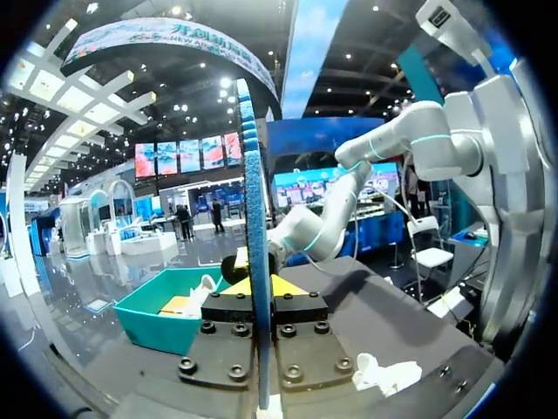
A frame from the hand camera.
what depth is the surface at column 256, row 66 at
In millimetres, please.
Estimated at 3693 mm.
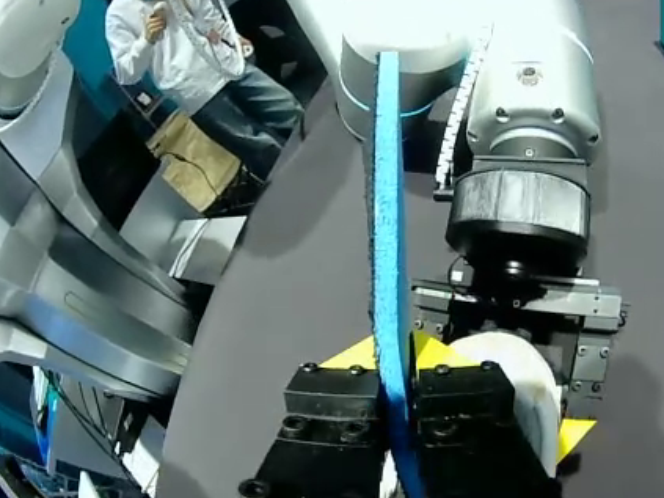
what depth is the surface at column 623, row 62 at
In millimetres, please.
Estimated at 258 mm.
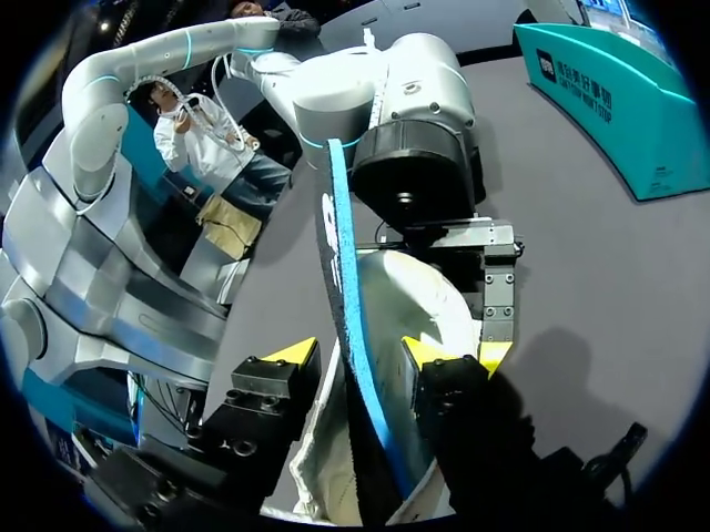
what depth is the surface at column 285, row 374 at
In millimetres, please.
Estimated at 79 mm.
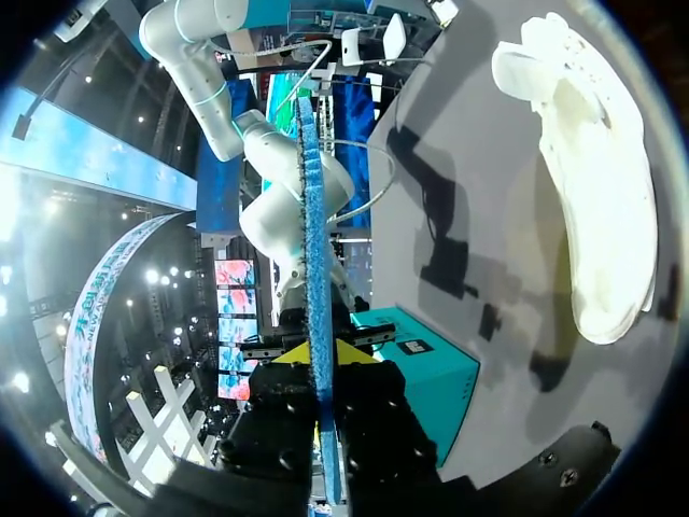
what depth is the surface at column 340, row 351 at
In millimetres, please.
Estimated at 94 mm.
